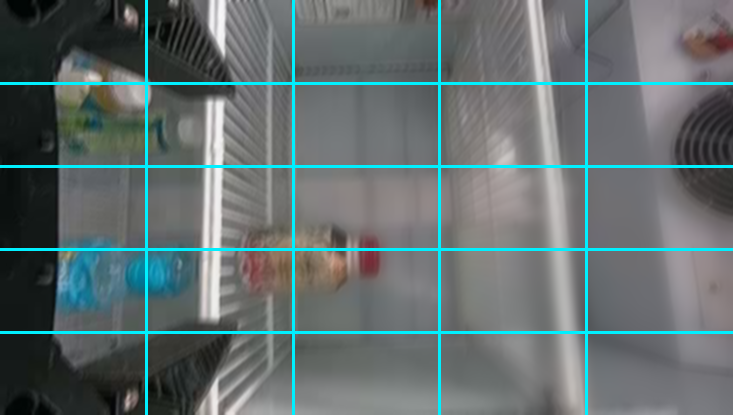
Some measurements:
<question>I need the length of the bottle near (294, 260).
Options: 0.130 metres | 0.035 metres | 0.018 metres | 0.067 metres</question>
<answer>0.130 metres</answer>
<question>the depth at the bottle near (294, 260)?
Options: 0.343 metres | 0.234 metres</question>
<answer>0.343 metres</answer>
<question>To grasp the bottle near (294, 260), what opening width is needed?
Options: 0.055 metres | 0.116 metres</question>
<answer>0.055 metres</answer>
